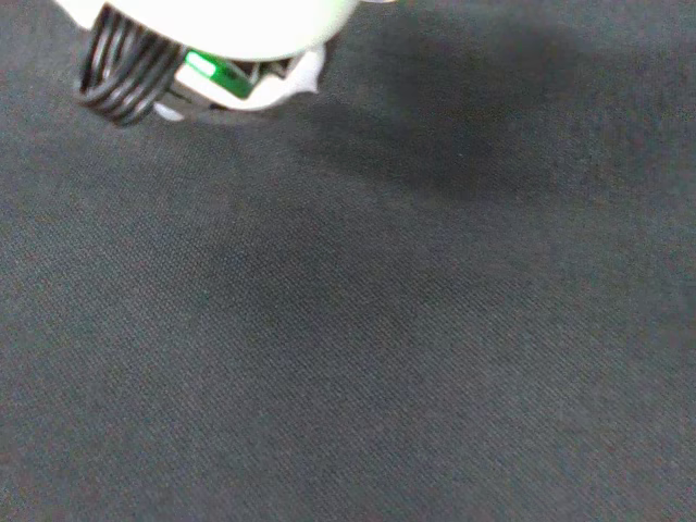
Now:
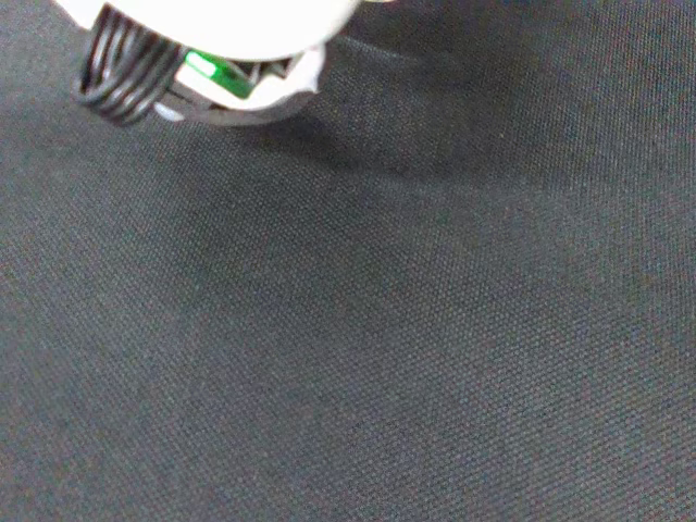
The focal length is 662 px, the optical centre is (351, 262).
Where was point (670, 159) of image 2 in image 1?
[603, 170]
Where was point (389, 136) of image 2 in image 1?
[365, 158]
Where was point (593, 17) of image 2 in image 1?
[539, 48]
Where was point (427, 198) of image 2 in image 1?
[398, 210]
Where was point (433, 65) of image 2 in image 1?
[401, 95]
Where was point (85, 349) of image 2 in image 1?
[113, 346]
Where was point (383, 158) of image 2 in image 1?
[359, 177]
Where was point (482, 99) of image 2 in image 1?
[443, 123]
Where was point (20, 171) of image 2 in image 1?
[51, 198]
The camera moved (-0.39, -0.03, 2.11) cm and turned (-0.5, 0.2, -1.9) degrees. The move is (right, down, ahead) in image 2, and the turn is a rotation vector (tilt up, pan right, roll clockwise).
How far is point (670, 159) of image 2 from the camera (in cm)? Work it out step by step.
Match in image 1: (603, 170)
Lens distortion: small
Without the rotation = (603, 170) rotated by (0.5, -0.2, 1.9) degrees = (604, 173)
Shift in x = 604 − 670 = -66 px
Pixels from centre = 604 − 351 = 253 px
Depth = (focal length × move right − pixels from centre × move ahead) / shift = (662 × (-0.39) − 253 × 2.11) / (-66) = (-258.18 − 533.83) / (-66) = -792.01 / (-66) = 12.0 cm
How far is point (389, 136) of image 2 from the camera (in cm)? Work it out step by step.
Match in image 1: (365, 158)
Lens distortion: small
Without the rotation = (365, 158) rotated by (0.5, -0.2, 1.9) degrees = (366, 153)
Shift in x = 366 − 389 = -23 px
Pixels from centre = 366 − 351 = 15 px
Depth = (focal length × move right − pixels from centre × move ahead) / shift = (662 × (-0.39) − 15 × 2.11) / (-23) = (-258.18 − 31.65) / (-23) = -289.83 / (-23) = 12.6 cm
